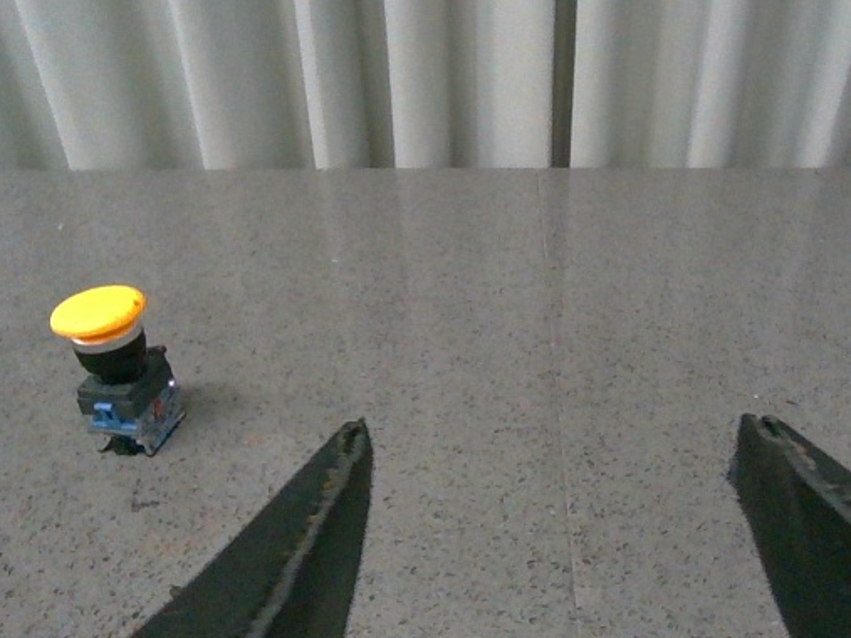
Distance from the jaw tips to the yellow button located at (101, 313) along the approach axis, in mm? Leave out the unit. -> 169
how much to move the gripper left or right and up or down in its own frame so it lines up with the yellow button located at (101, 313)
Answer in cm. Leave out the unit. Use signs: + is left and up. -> +17.3, -8.5
